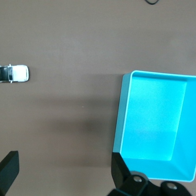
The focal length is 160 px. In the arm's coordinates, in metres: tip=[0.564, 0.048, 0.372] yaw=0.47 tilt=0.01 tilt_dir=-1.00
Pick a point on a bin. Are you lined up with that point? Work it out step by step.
Bin: pixel (123, 114)
Going straight down, the gripper lands at: (72, 101)
Error right in the picture ~ 0.151 m
Error up in the picture ~ -0.030 m
Picture right, in the arm's axes = (cos(yaw), sin(yaw)) = (cos(0.47), sin(0.47)) = (0.892, 0.453)
Picture up, in the arm's axes = (-sin(yaw), cos(yaw)) = (-0.453, 0.892)
Move = error right * picture right + error up * picture up = 0.151 * (0.892, 0.453) + (-0.030) * (-0.453, 0.892) = (0.148, 0.042) m
New position = tip + move = (0.564, 0.048) + (0.148, 0.042) = (0.712, 0.090) m
Distance to move = sqrt(0.148**2 + 0.042**2) = 0.154 m
Lined up (within 0.02 m)? 0.154 >= 0.02, so no
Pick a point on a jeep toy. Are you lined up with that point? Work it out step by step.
Jeep toy: pixel (6, 74)
Going straight down, the gripper lands at: (72, 101)
Error right in the picture ~ -0.202 m
Error up in the picture ~ 0.094 m
Picture right, in the arm's axes = (cos(yaw), sin(yaw)) = (cos(0.47), sin(0.47)) = (0.892, 0.453)
Picture up, in the arm's axes = (-sin(yaw), cos(yaw)) = (-0.453, 0.892)
Move = error right * picture right + error up * picture up = -0.202 * (0.892, 0.453) + 0.094 * (-0.453, 0.892) = (-0.223, -0.008) m
New position = tip + move = (0.564, 0.048) + (-0.223, -0.008) = (0.341, 0.040) m
Distance to move = sqrt((-0.223)**2 + (-0.008)**2) = 0.223 m
Lined up (within 0.02 m)? 0.223 >= 0.02, so no
